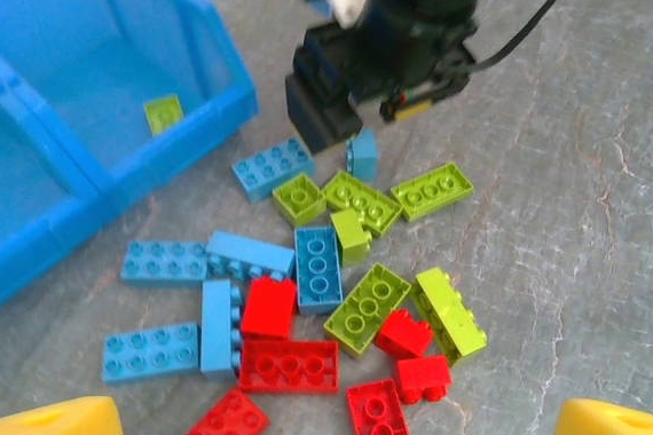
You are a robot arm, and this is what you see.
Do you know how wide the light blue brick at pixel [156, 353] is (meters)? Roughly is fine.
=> Approximately 0.03 meters.
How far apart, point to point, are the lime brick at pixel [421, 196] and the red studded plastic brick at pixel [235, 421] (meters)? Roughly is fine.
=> Close to 0.23 meters.
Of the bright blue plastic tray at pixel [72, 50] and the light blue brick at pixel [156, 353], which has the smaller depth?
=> That's the light blue brick.
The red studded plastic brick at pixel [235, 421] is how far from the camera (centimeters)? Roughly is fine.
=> Roughly 28 centimeters.
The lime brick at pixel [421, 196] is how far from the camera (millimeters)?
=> It's about 379 millimeters away.
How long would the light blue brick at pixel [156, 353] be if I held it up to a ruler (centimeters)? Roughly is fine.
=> I'd put the light blue brick at pixel [156, 353] at 6 centimeters.
